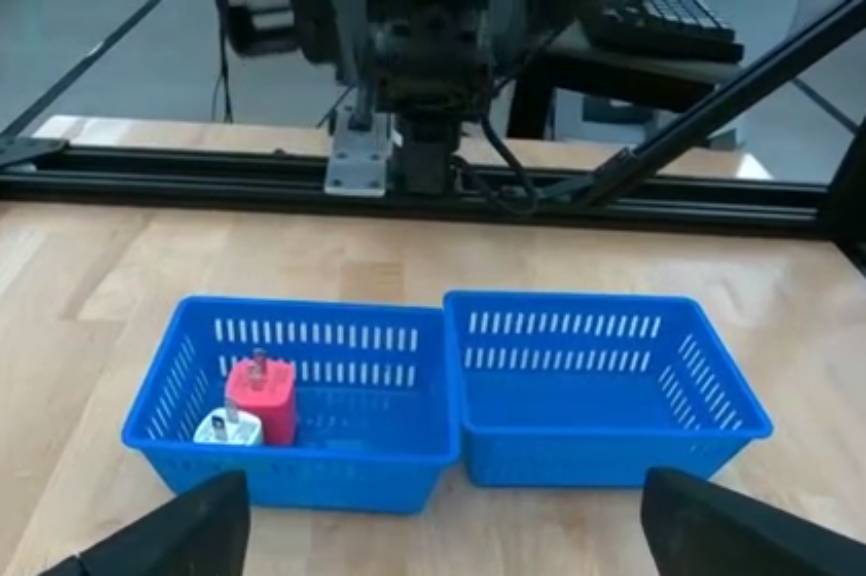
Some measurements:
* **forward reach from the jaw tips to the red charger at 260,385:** 22.3 centimeters
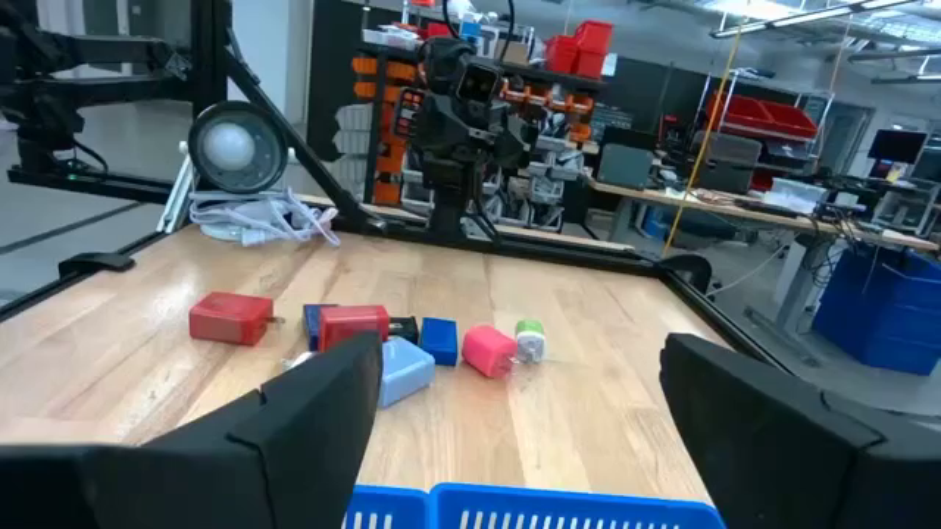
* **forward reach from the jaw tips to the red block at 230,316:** 26.7 centimeters
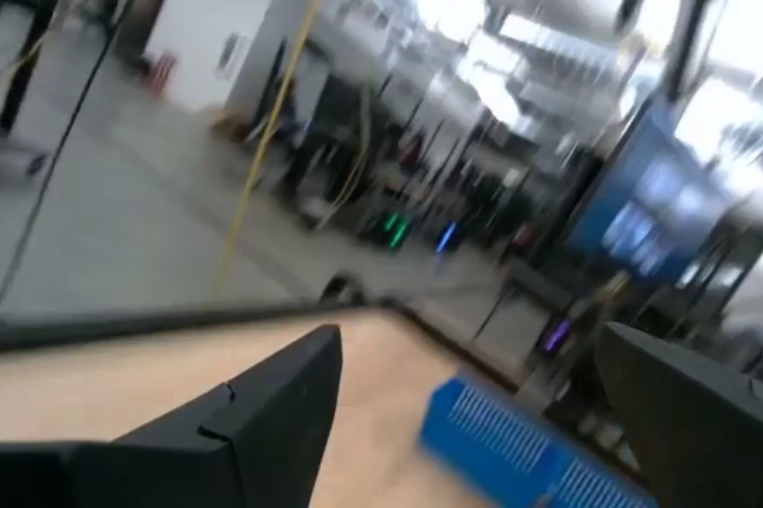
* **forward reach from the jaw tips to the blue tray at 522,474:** 25.7 centimeters
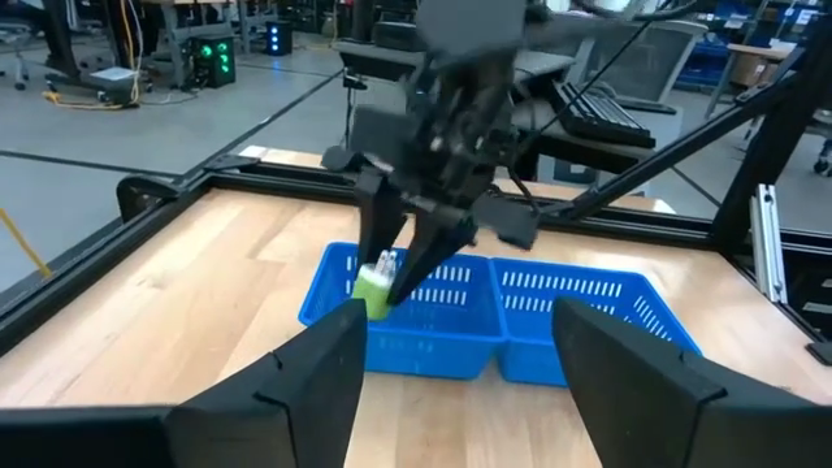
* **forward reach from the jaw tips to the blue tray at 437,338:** 16.3 centimeters
